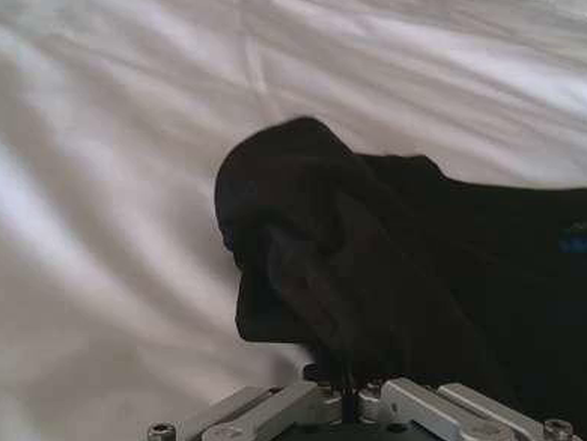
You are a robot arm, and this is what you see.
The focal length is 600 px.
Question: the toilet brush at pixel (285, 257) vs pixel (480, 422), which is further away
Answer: This photo doesn't show any toilet brush.

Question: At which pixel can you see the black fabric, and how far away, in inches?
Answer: (315, 244), 8.5 in

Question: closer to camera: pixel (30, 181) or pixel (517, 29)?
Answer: Pixel (30, 181) is closest.

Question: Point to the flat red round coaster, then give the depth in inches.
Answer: I don't see any flat red round coaster in this image.

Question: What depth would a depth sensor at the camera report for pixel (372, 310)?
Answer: 7.8 in from the camera.

